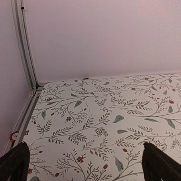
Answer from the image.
Q: For alignment with the metal rail at (24, 42), would you move the gripper left or right?
A: left
Q: How far must I push the gripper forward so the fingertips line up with the metal rail at (24, 42)? A rough figure will do.
A: 0.37 meters
Q: Figure out if the end effector must move up or down in its own image frame to point at the metal rail at (24, 42).
A: up
